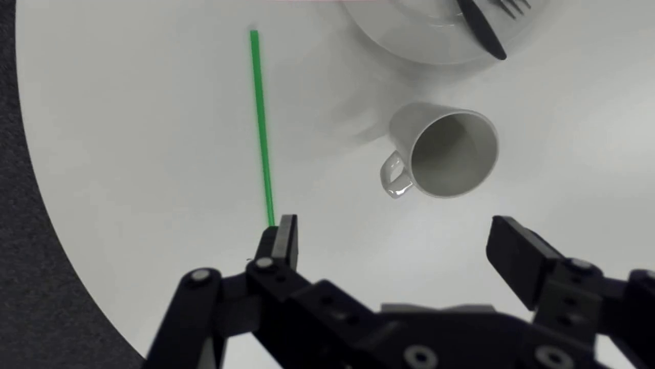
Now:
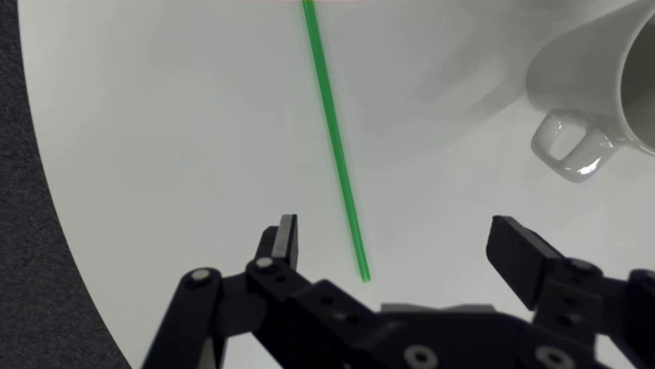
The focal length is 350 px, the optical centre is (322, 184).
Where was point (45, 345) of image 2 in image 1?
out of view
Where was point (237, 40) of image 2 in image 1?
[199, 64]
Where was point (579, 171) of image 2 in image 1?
[396, 192]
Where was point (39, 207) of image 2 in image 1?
out of view
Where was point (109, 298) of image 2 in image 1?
[69, 236]
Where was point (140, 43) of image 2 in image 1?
[121, 51]
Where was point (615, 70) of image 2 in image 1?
[410, 148]
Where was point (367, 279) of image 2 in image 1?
hidden
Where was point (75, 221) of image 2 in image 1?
[46, 175]
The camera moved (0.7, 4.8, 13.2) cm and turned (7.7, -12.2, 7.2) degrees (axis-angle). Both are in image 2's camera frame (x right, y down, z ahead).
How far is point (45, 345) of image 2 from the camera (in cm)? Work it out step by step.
In image 1: out of view, so can't triangulate
Estimated depth ≈ 132.2 cm
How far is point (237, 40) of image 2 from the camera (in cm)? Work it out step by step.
In image 1: (199, 64)
Lens distortion: small
Corrected for the turn = (199, 64) rotated by (-7.7, 12.2, -7.2) degrees = (271, 130)
Disparity in y = 130 - 40 = 90 px
Pixels from centre = 130 - 184 = -54 px
Depth = (focal length · move down - pixels from centre · move ahead) / disparity = (350 · 4.8 - (-54) · 13.2) / 90 = (1680 - (-712.8)) / 90 = 2392.8 / 90 = 26.6 cm
